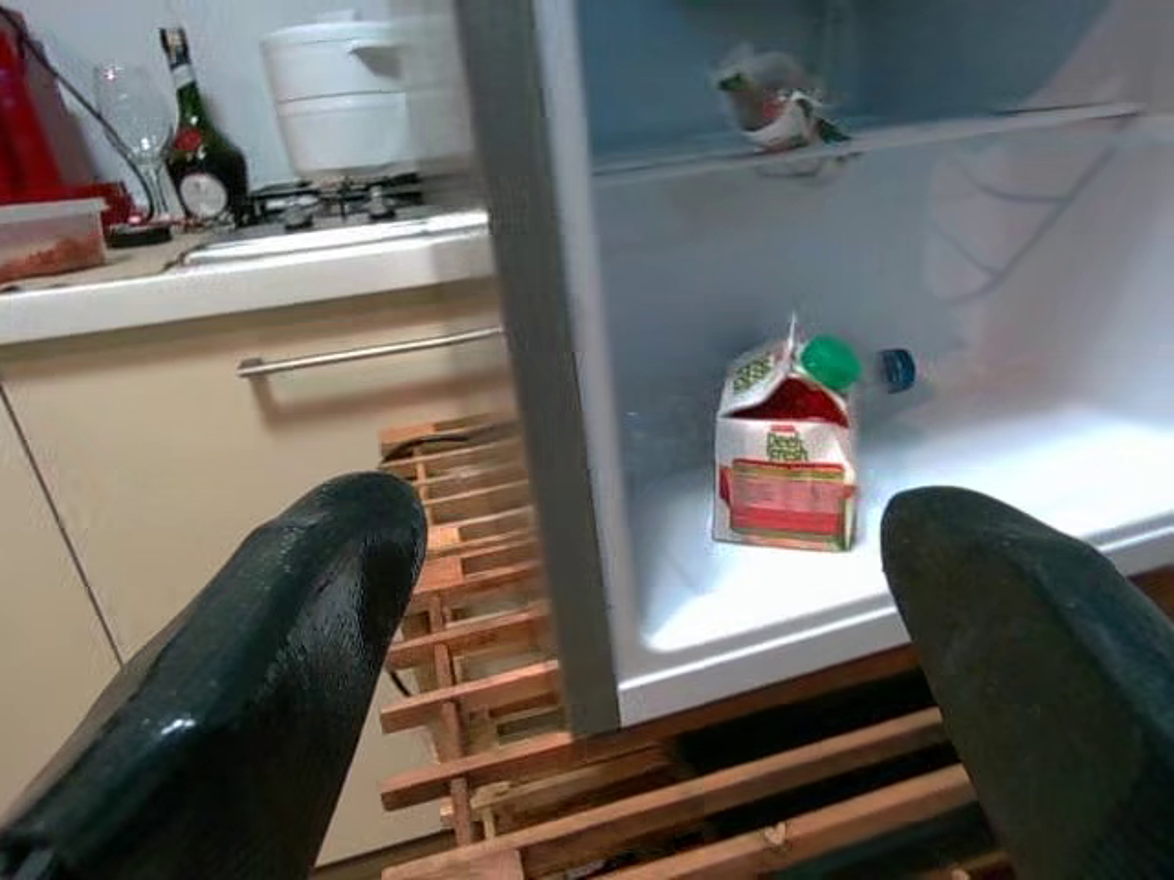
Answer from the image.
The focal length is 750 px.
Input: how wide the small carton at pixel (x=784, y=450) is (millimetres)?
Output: My estimate is 64 millimetres.
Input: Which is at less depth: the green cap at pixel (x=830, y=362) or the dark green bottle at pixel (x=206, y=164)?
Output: The green cap is nearer the lens.
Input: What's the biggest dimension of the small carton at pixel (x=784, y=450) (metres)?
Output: That's around 0.105 metres.
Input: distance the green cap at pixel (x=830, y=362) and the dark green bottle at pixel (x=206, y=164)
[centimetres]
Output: Around 92.9 centimetres, point to point.
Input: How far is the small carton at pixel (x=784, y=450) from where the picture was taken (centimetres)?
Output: Somewhere near 35.8 centimetres.
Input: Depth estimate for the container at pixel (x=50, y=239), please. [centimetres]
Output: It's 67.1 centimetres away.
